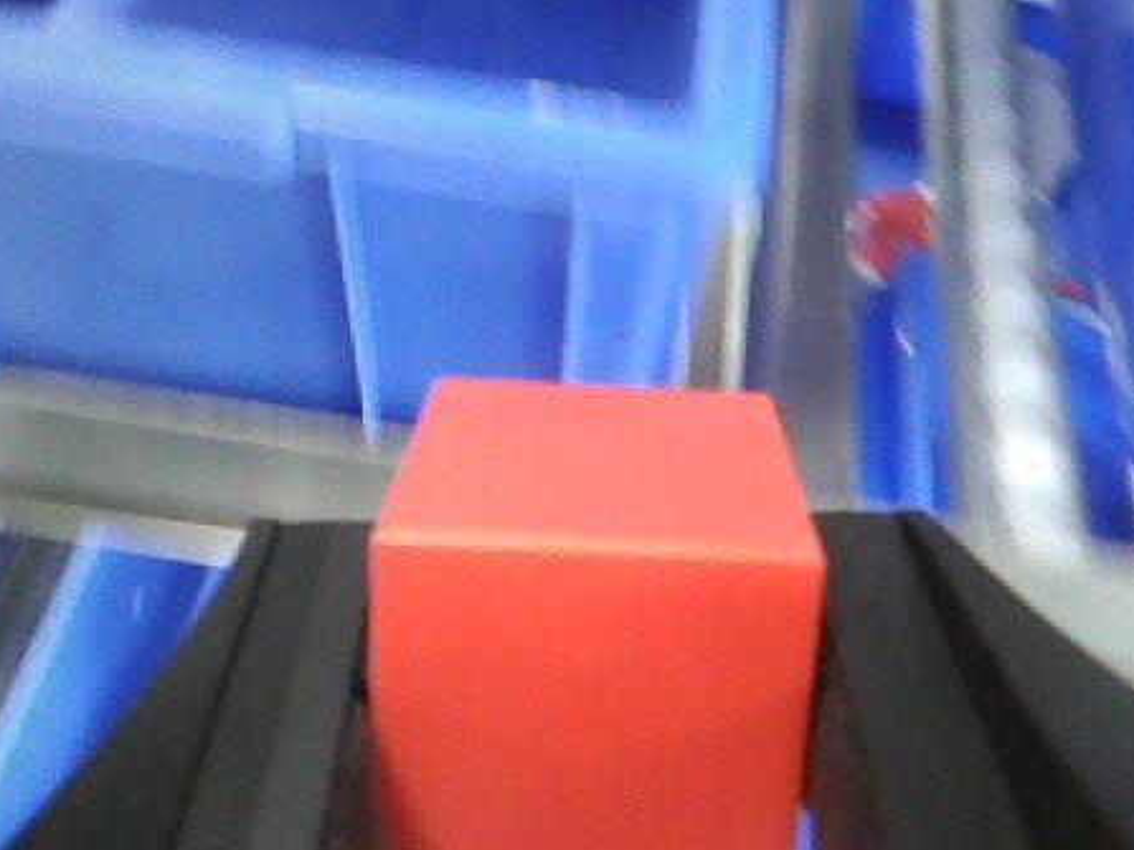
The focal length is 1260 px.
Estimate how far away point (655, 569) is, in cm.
9.2
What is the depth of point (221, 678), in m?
0.090
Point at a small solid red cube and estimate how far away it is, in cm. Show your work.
Pixel: (602, 567)
Edge pixels: (374, 645), (815, 645)
Span in pixels = 815 - 374 = 441 px
Actual span ≈ 3.3 cm
Depth = focal length · actual span / span in pixels = 1260 · 3.3 / 441 = 9.4 cm
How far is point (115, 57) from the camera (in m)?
0.310
